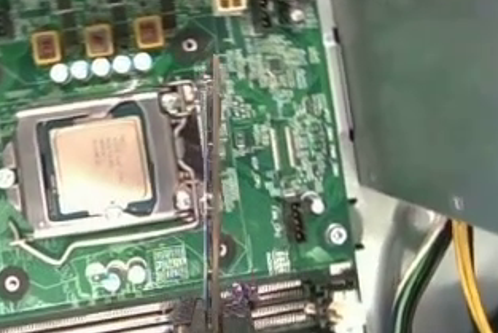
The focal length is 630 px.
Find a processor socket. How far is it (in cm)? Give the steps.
Pixel: (108, 163)
Opposite edges: (19, 177), (201, 151)
Span in the image = sqrt((201 - 19)^2 + (177 - 151)^2) = 184 px
Real span: about 6.6 cm
Depth = focal length * real span / span in the image = 630 * 6.6 / 184 = 22.6 cm
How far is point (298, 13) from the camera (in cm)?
22.7
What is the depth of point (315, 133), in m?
0.236
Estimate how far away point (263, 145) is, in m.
0.234
